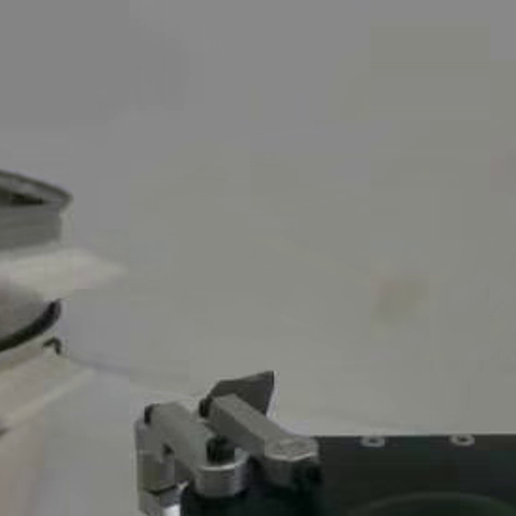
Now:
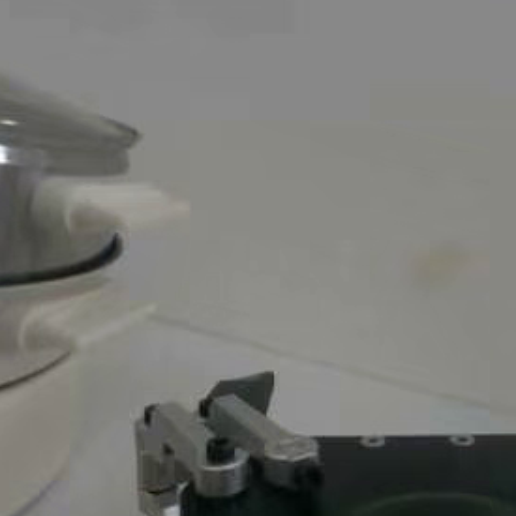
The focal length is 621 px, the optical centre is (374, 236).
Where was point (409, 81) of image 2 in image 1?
[353, 118]
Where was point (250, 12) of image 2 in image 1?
[191, 61]
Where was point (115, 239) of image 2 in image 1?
[52, 306]
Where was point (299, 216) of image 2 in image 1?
[254, 258]
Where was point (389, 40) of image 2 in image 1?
[330, 79]
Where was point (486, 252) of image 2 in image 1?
[443, 279]
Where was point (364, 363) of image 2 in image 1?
[331, 399]
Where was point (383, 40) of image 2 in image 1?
[324, 79]
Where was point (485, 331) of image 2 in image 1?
[447, 357]
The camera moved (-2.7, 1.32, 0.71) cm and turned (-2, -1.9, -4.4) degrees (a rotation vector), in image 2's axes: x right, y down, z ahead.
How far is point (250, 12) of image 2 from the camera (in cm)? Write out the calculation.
Same point in image 1: (191, 61)
Lens distortion: small
With the camera's turn undone = (191, 61) rotated by (2, 1.9, 4.4) degrees = (226, 26)
Disparity in x = 226 − 250 = -24 px
Pixels from centre = 226 − 374 = -148 px
Depth = (focal length × move right − pixels from centre × move ahead) ÷ disparity = (621 × (-2.7) − (-148) × 0.71) ÷ (-24) = (-1676.7 − (-105.08)) ÷ (-24) = -1571.62 ÷ (-24) = 65.5 cm
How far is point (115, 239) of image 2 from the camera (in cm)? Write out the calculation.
Same point in image 1: (52, 306)
Lens distortion: small
With the camera's turn undone = (52, 306) rotated by (2, 1.9, 4.4) degrees = (75, 260)
Disparity in x = 75 − 115 = -40 px
Pixels from centre = 75 − 374 = -299 px
Depth = (focal length × move right − pixels from centre × move ahead) ÷ disparity = (621 × (-2.7) − (-299) × 0.71) ÷ (-40) = (-1676.7 − (-212.29)) ÷ (-40) = -1464.41 ÷ (-40) = 36.6 cm
